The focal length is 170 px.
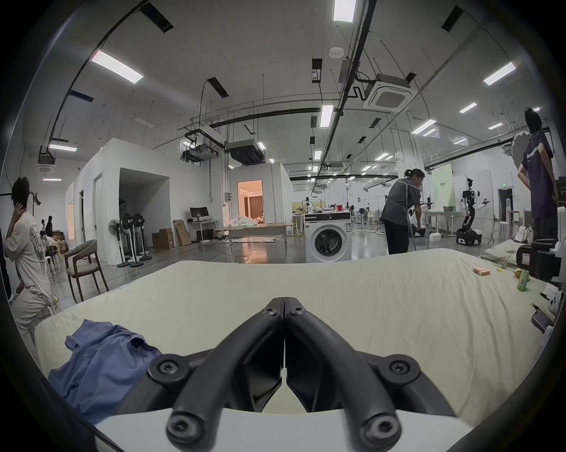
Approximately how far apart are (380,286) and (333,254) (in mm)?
1511

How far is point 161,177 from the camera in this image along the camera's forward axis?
4.253m

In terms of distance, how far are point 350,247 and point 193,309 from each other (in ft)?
6.155

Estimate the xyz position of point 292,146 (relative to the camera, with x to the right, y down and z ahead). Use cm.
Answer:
(52.1, -440.3, 855.8)

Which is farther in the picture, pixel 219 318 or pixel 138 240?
pixel 138 240

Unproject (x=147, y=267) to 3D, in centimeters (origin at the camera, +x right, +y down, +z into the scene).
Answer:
(-271.0, 82.6, 255.4)

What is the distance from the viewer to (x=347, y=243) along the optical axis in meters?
1.955

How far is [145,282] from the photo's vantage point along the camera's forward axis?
624 mm

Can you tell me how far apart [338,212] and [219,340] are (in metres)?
1.876

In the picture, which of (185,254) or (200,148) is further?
(200,148)

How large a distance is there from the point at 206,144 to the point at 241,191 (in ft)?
9.001

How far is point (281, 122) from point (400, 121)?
549.1 cm

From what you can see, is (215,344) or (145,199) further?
(145,199)

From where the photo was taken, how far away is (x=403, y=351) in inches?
9.07

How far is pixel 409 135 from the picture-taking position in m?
5.118

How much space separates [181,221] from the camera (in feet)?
16.143

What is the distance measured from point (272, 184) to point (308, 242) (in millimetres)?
5226

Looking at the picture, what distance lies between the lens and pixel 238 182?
6.935 m

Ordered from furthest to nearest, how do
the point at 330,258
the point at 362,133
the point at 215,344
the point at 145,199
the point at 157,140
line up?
the point at 362,133
the point at 157,140
the point at 145,199
the point at 330,258
the point at 215,344

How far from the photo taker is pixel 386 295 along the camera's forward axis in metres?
0.481

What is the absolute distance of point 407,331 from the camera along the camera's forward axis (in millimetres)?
285

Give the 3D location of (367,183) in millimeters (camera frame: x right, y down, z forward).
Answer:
(4068, -2073, 7276)

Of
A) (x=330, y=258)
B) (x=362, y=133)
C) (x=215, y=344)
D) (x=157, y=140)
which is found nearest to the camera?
(x=215, y=344)
